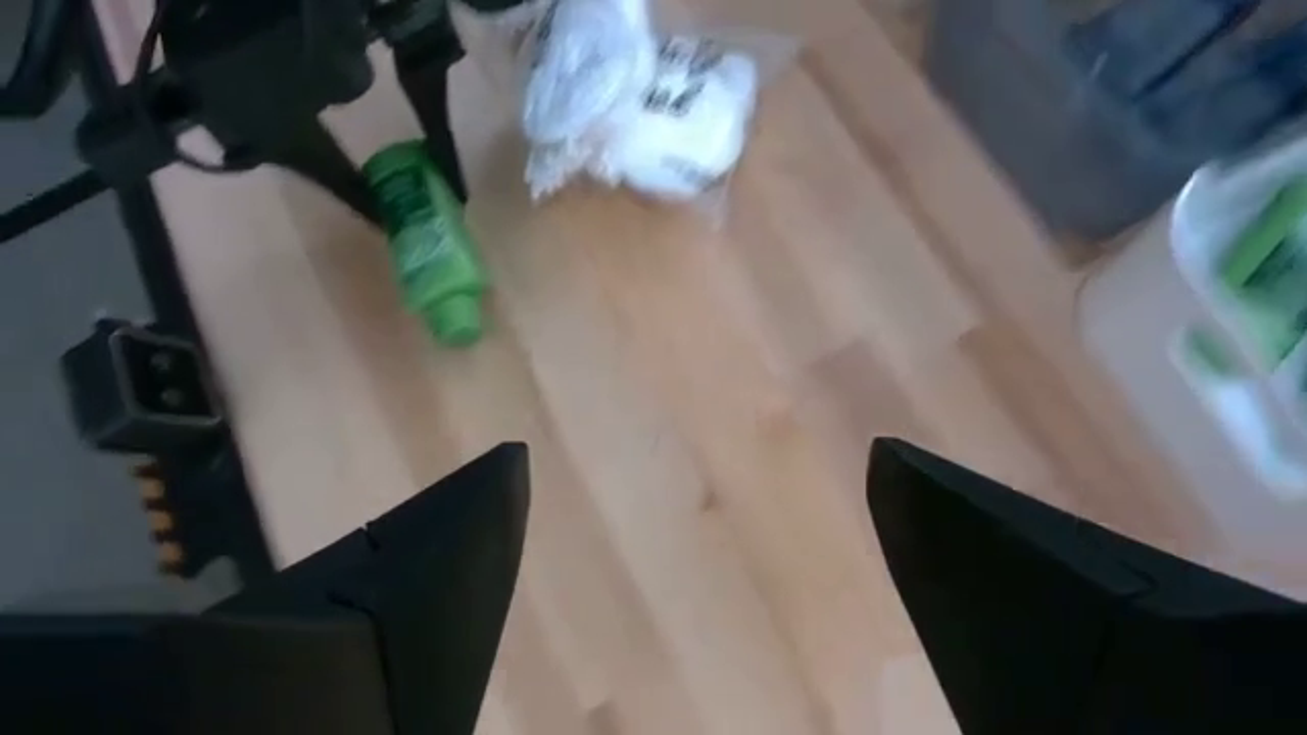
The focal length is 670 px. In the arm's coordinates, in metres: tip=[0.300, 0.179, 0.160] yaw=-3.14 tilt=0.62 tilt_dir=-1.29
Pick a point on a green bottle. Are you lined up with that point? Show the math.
Green bottle: at (433, 252)
Where the gripper would land if lowered vertically: (757, 506)
Offset right in the picture ≈ -0.135 m
Offset up in the picture ≈ 0.108 m
Picture right, in the arm's axes = (cos(yaw), sin(yaw)) = (cos(-3.14), sin(-3.14)) = (-1.000, -0.002)
Picture up, in the arm's axes = (-sin(yaw), cos(yaw)) = (0.002, -1.000)
Move = offset right · picture right + offset up · picture up = -0.135 · (-1.000, -0.002) + 0.108 · (0.002, -1.000) = (0.135, -0.108) m
New position = tip + move = (0.300, 0.179) + (0.135, -0.108) = (0.435, 0.071) m
Length of the move = √(0.135² + (-0.108)²) = 0.173 m
Lined up (within 0.02 m)? 0.173 ≥ 0.02, so no
